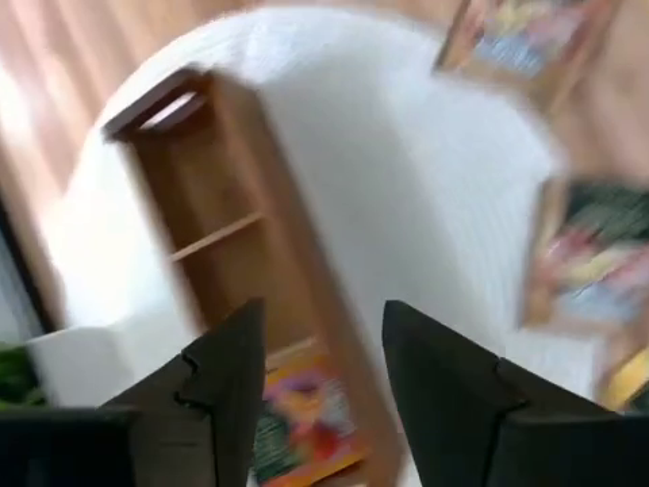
The camera sees the surface at column 73, row 374 at a depth of 29.0 centimeters.
The camera sees the surface at column 594, row 92 at a depth of 21.6 centimeters.
The camera sees the surface at column 81, row 307 at a depth of 34.2 centimeters.
The camera sees the surface at column 648, row 291 at a depth of 21.3 centimeters.
The camera sees the surface at column 532, row 294 at a depth of 22.7 centimeters.
